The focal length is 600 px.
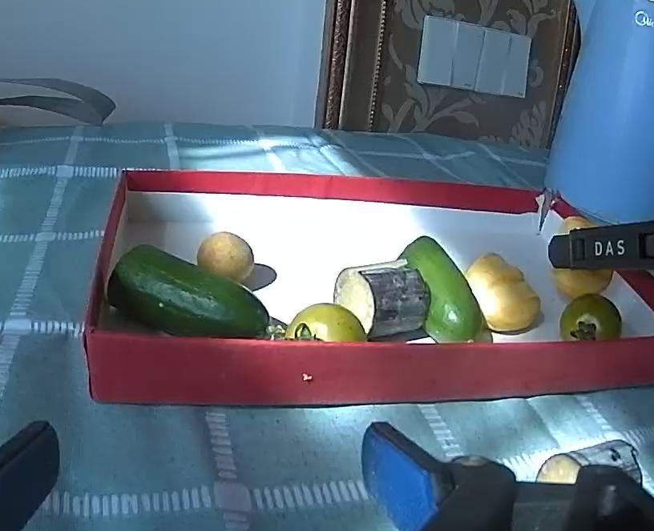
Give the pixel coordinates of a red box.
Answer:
[392, 371]

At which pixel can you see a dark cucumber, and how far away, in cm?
[187,295], 24.9 cm

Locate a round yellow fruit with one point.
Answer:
(225, 256)

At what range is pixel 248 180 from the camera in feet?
1.252

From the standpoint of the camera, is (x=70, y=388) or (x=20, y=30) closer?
(x=70, y=388)

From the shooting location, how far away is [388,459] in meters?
0.123

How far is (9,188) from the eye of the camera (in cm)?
39.2

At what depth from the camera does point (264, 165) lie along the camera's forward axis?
508 mm

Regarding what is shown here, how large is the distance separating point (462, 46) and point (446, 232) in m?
0.428

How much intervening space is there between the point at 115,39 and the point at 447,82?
425 mm

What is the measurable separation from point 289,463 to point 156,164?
33.4 centimetres

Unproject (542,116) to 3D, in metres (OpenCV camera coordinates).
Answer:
(0.327, -0.218, 0.829)

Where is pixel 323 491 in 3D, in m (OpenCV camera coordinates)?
(0.001, 0.079, 0.200)

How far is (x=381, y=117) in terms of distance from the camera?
74.9 centimetres

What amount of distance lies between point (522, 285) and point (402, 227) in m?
0.109

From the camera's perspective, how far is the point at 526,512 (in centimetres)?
8.8

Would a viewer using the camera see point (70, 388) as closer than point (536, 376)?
Yes

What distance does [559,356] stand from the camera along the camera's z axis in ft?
0.830

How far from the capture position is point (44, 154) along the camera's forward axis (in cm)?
46.2

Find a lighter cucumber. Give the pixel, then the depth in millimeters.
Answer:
(444, 287), 288 millimeters

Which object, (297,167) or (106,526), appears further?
(297,167)
